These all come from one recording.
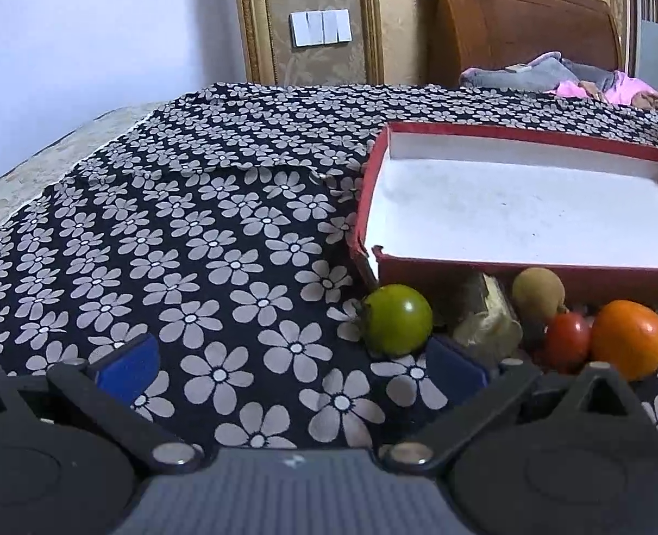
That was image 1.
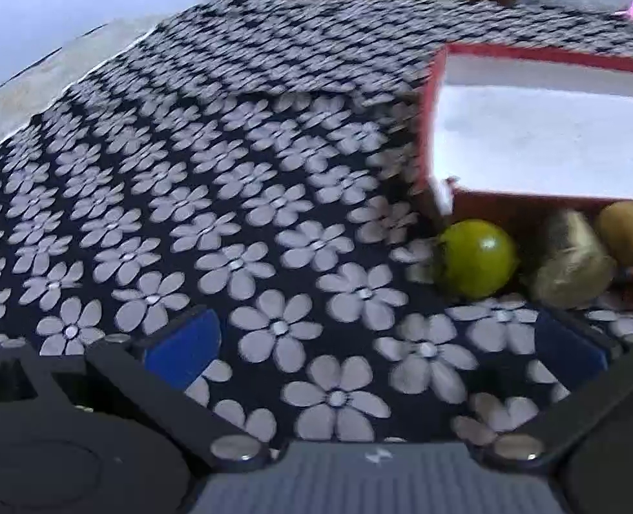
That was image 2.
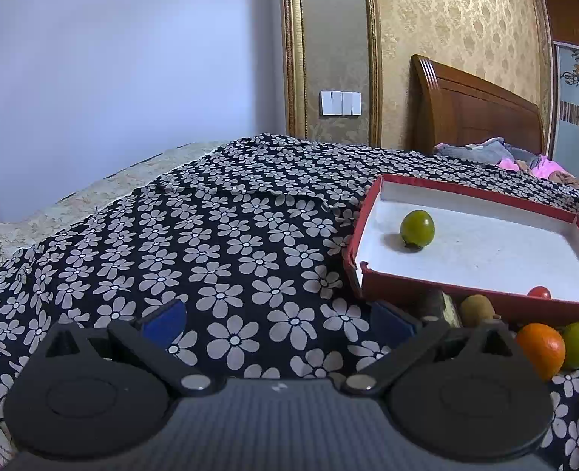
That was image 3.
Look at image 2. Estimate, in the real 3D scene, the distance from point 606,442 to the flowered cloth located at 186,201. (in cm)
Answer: It's about 24.9 cm.
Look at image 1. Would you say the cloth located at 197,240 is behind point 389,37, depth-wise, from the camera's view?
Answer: No
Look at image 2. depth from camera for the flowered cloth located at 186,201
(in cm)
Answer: Approximately 27.0 cm.
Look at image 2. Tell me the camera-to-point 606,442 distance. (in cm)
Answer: Around 5.6 cm.
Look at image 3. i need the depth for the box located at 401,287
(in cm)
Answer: Approximately 17.6 cm.
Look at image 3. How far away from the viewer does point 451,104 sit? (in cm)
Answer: The depth is 107.2 cm.
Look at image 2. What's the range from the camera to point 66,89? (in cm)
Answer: Roughly 45.0 cm.
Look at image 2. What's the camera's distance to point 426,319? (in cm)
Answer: The depth is 18.3 cm.
